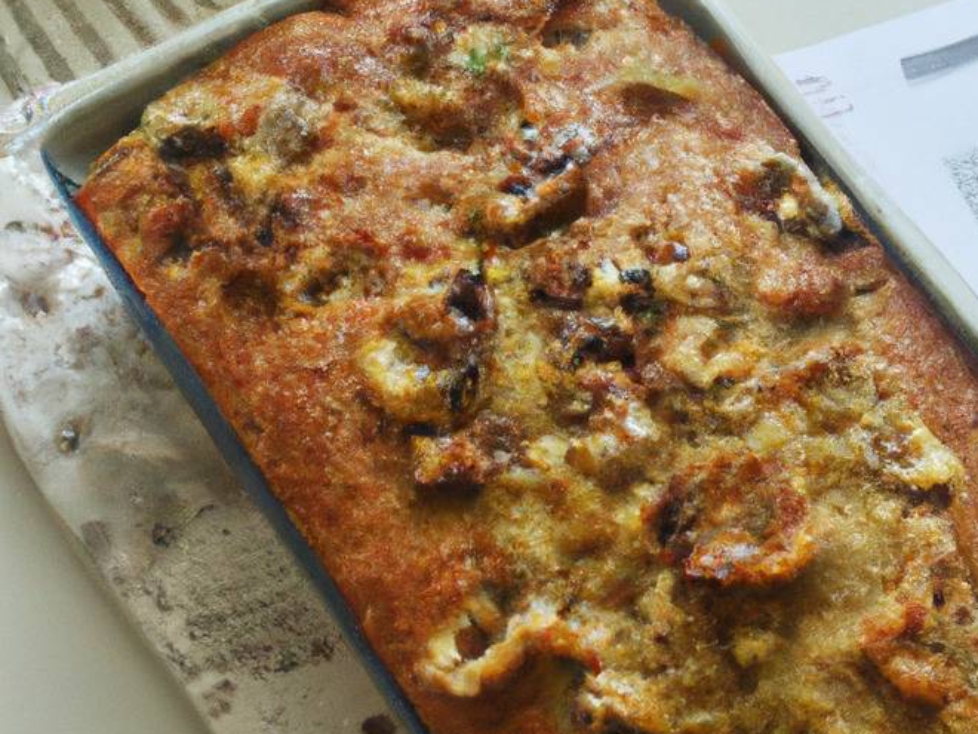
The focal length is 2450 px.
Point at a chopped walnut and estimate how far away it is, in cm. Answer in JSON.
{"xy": [500, 645], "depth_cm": 39.2}
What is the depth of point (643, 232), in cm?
42.4
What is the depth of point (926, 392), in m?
0.416
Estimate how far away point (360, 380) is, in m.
0.412
